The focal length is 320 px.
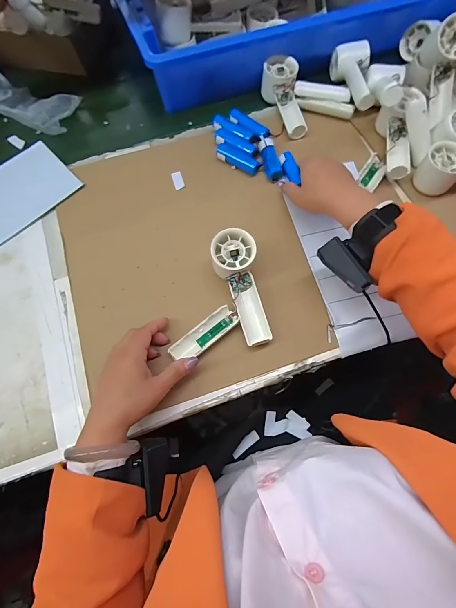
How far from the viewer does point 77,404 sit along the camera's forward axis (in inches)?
15.83

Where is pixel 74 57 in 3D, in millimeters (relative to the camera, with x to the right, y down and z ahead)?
(-286, -458, 599)

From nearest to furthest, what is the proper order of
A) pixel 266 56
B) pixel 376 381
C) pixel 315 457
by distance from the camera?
pixel 315 457, pixel 266 56, pixel 376 381

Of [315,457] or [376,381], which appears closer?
[315,457]

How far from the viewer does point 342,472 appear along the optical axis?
238mm

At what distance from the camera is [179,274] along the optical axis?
1.516 feet

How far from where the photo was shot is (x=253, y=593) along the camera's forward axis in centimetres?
18.8

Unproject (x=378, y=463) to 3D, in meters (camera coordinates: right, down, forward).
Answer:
(0.109, 0.115, 0.233)

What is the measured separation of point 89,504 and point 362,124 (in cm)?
65.3

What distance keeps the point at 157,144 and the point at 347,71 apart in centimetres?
35.2

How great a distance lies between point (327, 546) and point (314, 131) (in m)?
0.563

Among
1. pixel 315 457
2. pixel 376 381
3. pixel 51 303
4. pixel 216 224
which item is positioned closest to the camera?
pixel 315 457

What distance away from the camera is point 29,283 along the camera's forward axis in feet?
1.526

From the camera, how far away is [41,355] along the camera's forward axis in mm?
425

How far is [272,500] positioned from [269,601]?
6.1 centimetres

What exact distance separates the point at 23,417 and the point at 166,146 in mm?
456

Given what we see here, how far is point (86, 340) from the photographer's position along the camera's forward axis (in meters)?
0.429

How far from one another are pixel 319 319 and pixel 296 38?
495 mm

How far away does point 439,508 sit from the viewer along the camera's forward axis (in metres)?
0.194

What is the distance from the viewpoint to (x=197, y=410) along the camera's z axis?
40.1 cm

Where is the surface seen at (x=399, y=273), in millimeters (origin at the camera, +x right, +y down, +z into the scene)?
(176, -31, 331)

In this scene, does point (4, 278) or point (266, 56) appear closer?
point (4, 278)

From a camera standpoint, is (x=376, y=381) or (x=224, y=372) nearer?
(x=224, y=372)
